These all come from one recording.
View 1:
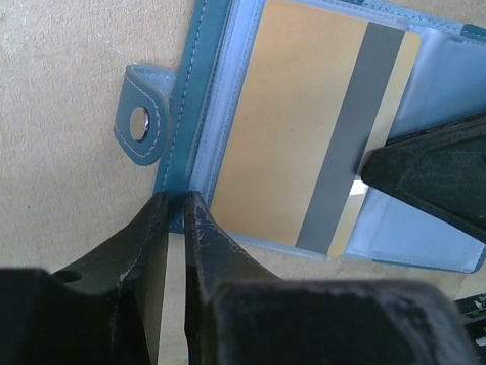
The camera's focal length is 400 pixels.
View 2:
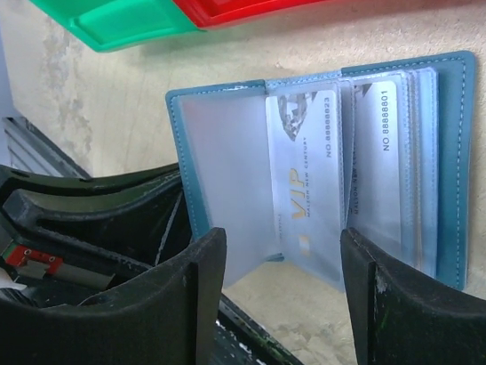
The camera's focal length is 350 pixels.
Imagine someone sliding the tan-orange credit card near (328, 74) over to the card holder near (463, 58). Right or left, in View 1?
right
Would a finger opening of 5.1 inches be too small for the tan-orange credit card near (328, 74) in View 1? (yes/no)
no
